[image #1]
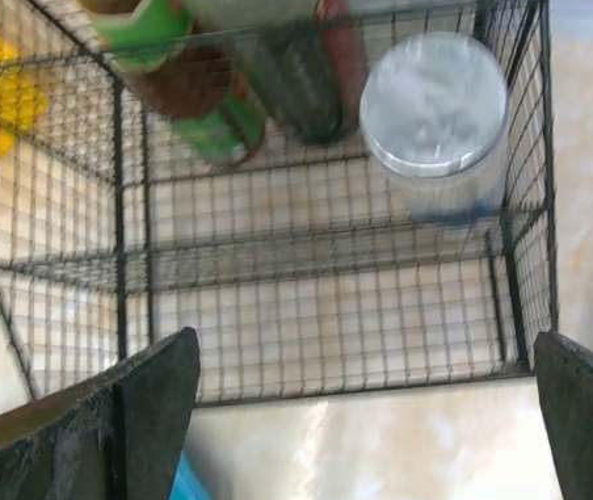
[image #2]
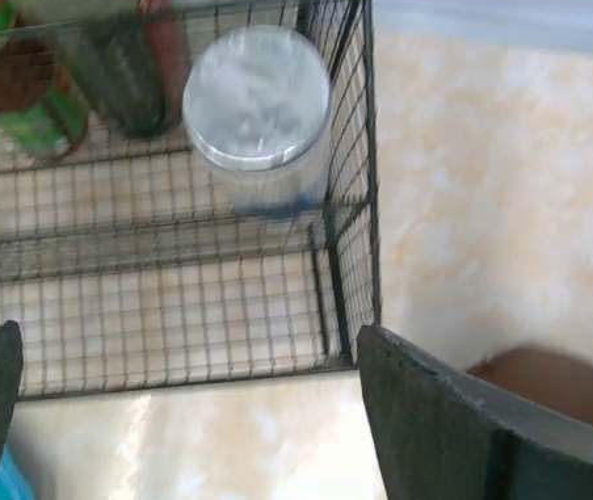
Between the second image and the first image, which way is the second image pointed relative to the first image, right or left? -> right
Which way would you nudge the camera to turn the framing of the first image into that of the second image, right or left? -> right
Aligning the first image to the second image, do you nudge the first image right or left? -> left
